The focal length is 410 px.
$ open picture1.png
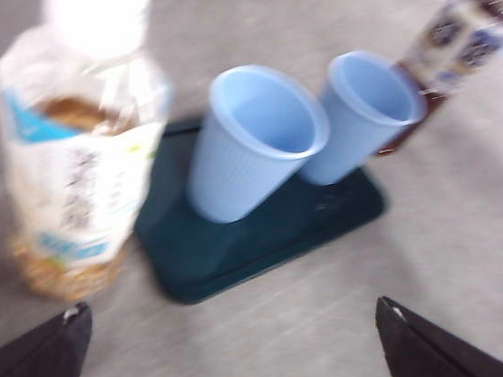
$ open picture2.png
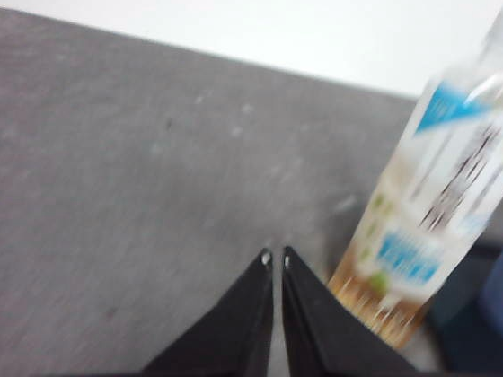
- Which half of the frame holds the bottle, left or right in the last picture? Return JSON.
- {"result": "right"}
